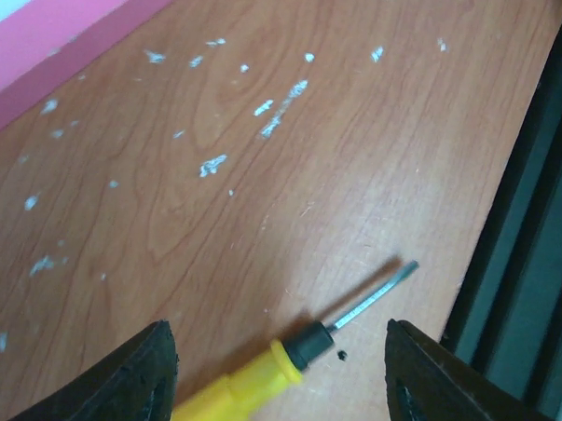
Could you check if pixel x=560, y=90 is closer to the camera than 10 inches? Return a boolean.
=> true
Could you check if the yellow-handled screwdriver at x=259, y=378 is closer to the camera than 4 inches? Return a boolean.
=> false
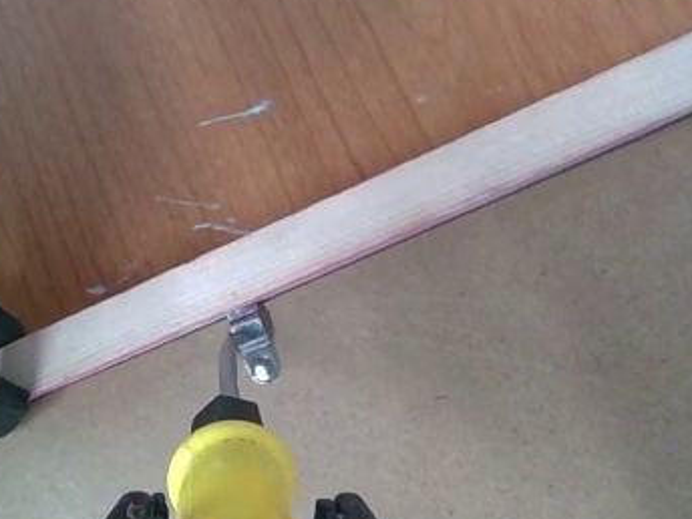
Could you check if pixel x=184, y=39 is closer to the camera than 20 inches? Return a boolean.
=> true
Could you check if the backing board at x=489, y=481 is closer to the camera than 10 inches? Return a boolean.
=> true
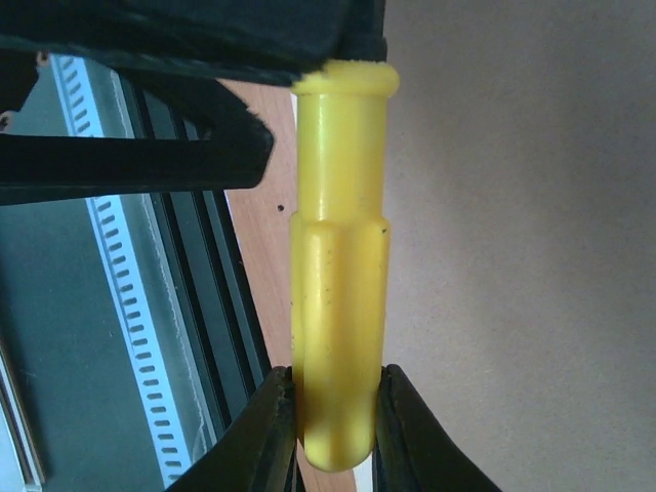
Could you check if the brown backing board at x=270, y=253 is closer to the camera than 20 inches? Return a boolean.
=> true
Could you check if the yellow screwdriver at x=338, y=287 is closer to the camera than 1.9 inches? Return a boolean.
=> false
